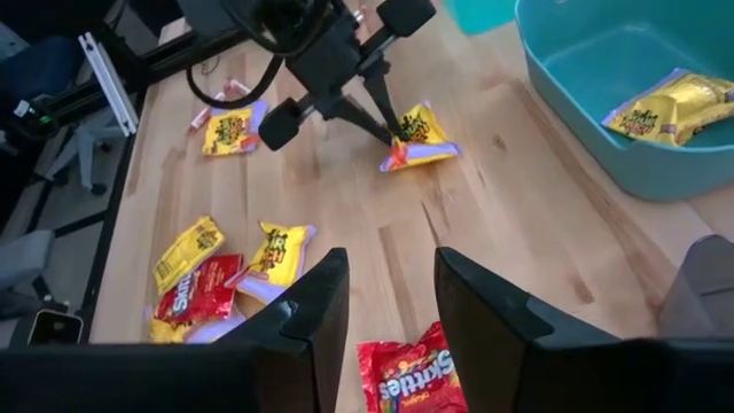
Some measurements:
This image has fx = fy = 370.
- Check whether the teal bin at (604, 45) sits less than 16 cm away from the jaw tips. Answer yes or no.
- No
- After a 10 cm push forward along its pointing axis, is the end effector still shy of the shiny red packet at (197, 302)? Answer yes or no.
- Yes
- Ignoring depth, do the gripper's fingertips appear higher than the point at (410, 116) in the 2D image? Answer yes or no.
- No
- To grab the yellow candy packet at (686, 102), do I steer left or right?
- Right
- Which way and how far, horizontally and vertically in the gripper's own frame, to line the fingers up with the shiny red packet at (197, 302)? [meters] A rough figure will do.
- Left 0.15 m, down 0.14 m
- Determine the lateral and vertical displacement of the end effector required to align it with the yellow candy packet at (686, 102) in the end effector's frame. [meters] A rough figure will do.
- Right 0.22 m, up 0.03 m
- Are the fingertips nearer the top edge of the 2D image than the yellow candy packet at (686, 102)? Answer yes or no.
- No
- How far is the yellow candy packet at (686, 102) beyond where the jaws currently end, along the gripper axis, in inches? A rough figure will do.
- Roughly 7 in
